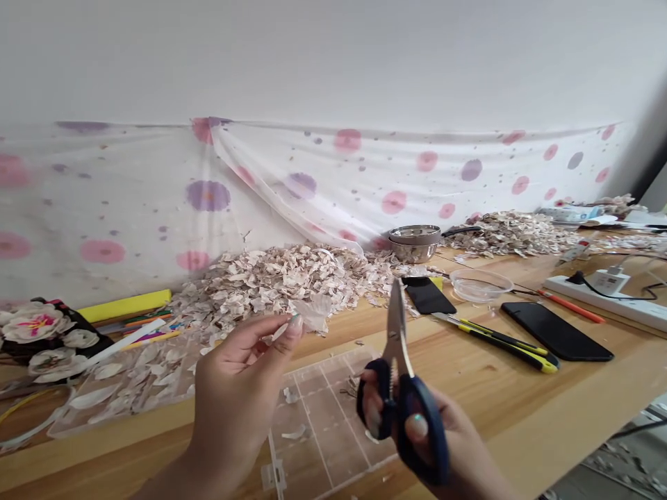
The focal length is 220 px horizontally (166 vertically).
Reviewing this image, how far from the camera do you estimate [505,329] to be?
1.370 feet

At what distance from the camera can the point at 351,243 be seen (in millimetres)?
659

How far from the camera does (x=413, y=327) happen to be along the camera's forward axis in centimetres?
43.1

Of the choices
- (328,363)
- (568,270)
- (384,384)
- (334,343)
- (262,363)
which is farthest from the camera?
(568,270)

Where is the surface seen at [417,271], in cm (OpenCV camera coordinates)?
(23.4, 8.0, 62.6)

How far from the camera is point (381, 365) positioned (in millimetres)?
187

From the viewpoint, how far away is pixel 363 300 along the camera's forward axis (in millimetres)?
521

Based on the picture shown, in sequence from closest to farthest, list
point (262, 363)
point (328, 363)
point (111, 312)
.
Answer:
point (262, 363)
point (328, 363)
point (111, 312)

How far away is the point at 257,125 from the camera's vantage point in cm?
47.7

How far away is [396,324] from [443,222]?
805mm

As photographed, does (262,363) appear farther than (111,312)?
No

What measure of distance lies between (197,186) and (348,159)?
1.257 ft

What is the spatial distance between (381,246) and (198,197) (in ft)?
1.890

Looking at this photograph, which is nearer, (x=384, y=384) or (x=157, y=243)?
(x=384, y=384)

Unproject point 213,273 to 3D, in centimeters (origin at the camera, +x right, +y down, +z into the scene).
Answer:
(-31.7, 8.3, 55.8)

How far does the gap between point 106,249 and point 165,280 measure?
0.153 m

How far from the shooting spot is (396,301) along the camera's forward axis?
0.618 feet

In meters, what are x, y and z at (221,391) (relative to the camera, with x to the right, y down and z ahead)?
(-0.071, 0.119, 0.134)

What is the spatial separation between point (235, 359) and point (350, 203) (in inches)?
23.24

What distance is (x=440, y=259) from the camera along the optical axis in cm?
73.3

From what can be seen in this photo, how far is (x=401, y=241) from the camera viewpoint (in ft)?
2.278

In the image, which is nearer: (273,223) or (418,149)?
(273,223)

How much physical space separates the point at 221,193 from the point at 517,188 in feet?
3.693
